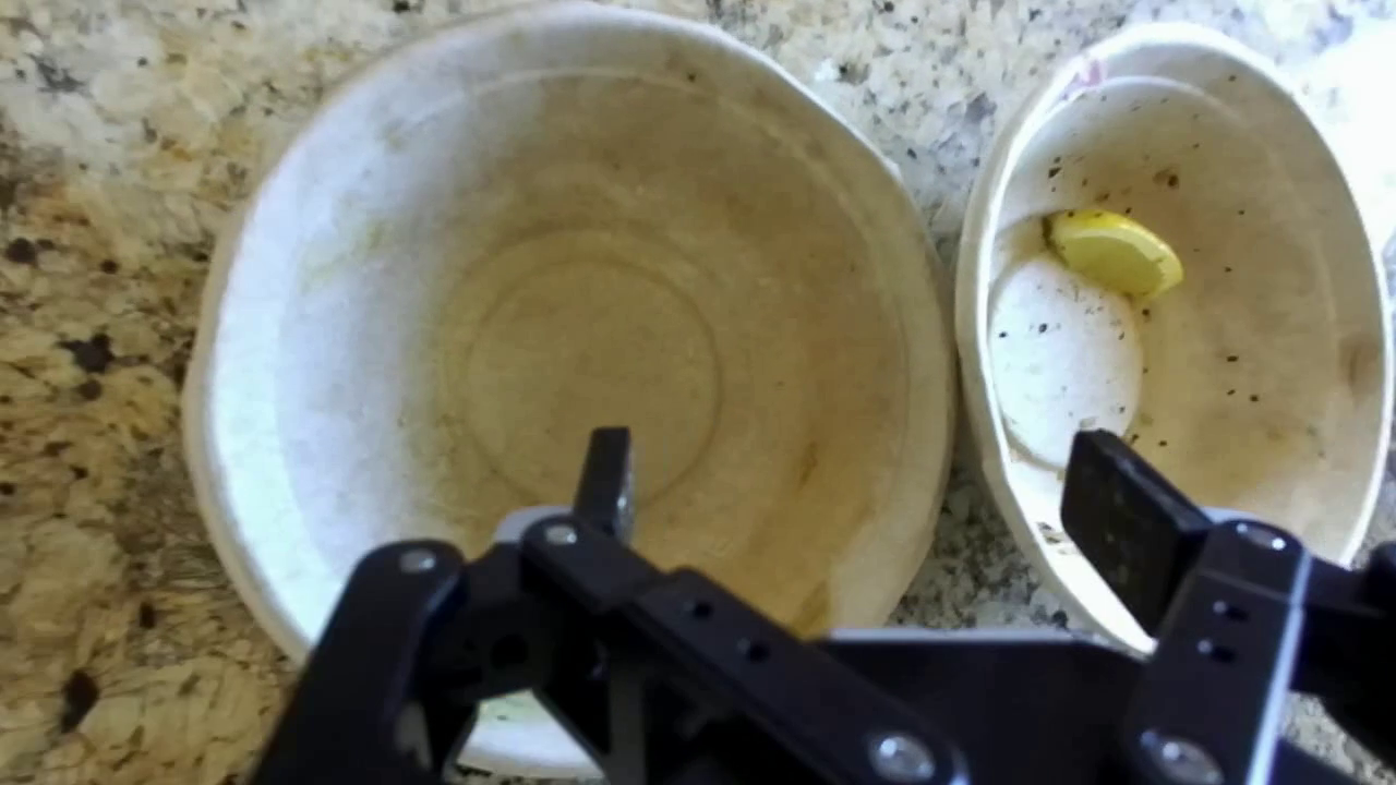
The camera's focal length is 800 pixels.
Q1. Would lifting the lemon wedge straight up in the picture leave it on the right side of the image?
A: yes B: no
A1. A

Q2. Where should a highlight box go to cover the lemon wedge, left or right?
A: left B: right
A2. B

